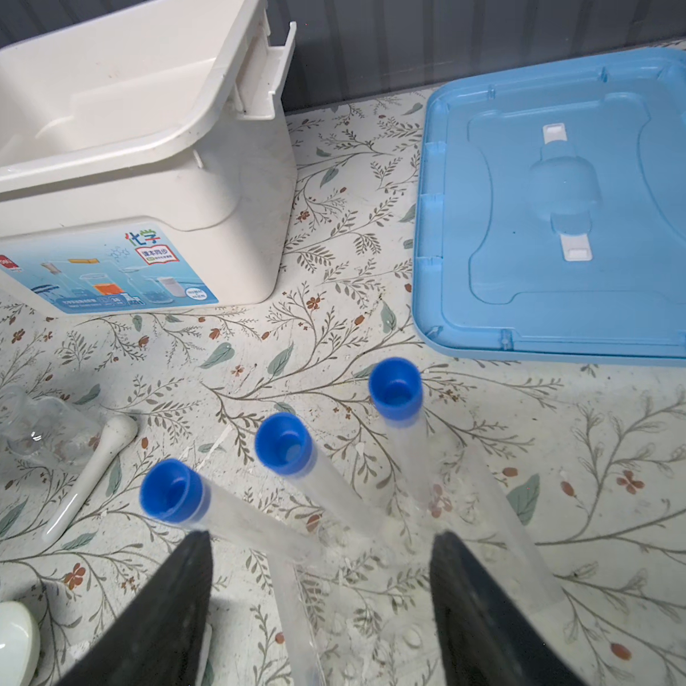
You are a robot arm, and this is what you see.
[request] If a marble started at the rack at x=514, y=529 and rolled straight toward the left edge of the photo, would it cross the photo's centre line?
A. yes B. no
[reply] A
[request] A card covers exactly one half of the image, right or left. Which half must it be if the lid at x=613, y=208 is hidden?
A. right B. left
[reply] A
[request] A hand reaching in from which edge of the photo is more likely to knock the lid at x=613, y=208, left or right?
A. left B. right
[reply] B
